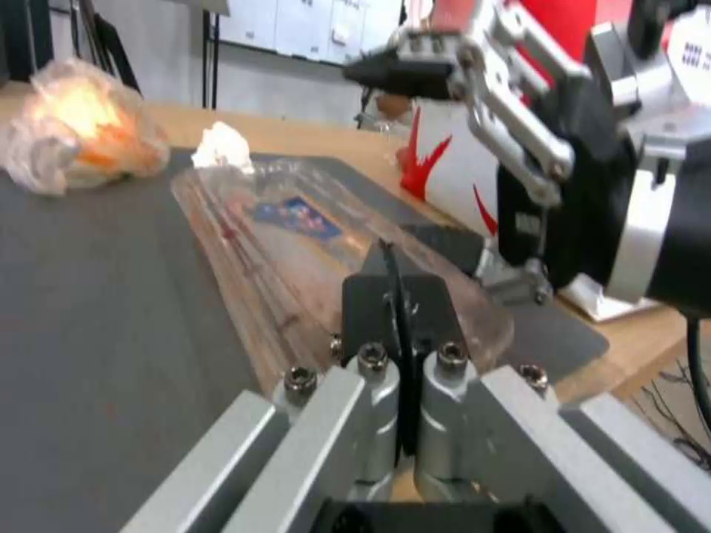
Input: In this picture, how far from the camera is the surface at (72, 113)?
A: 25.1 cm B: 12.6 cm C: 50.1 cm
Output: A
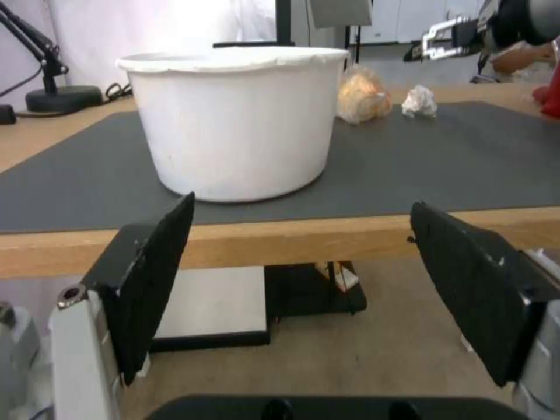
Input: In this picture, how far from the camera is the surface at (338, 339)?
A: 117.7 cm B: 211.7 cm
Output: A
